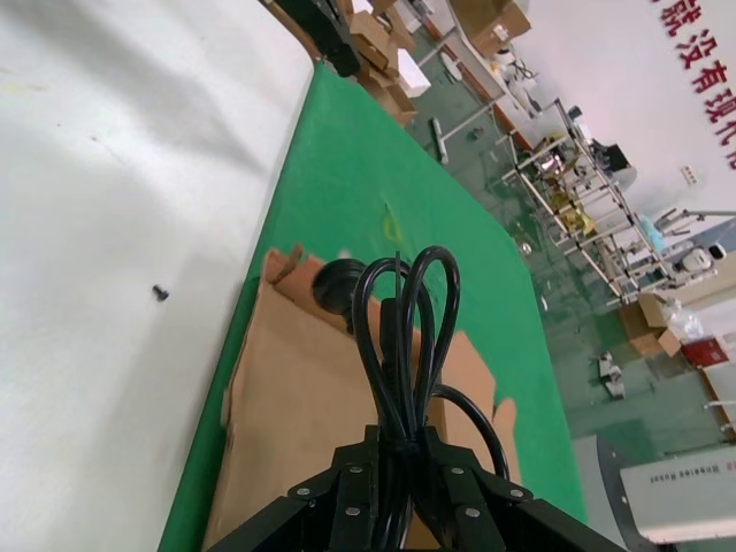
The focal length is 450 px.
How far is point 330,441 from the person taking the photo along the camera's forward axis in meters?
0.373

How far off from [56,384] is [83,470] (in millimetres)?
51

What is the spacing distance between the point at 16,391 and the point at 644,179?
6.172m

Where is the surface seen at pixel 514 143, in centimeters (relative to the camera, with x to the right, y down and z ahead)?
(166.1, -156.4, 517.8)

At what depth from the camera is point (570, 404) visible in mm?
2946

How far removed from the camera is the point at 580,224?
446.0 centimetres

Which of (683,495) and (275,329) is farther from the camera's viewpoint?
(683,495)

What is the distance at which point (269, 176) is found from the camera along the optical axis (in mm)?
489

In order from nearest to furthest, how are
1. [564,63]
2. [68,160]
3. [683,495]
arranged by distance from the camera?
[68,160]
[683,495]
[564,63]

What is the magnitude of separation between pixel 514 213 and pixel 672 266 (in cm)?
254.1

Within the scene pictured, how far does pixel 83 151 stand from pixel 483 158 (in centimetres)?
417.4

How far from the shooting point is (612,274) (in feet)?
17.141

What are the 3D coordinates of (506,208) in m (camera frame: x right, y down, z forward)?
(1.191, -0.614, 3.942)

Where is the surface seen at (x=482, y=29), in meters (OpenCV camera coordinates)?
(0.628, -1.400, 2.507)

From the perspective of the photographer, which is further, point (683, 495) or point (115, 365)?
point (683, 495)

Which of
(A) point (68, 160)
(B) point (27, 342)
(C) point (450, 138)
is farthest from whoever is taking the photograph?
(C) point (450, 138)

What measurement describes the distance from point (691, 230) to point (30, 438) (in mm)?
6543

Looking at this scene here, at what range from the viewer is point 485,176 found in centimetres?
397.5

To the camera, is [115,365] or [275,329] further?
[275,329]

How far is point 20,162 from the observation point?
303 mm

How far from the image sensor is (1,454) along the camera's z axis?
0.743ft

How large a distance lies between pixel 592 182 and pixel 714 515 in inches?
145.93

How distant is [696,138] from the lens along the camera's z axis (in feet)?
16.115
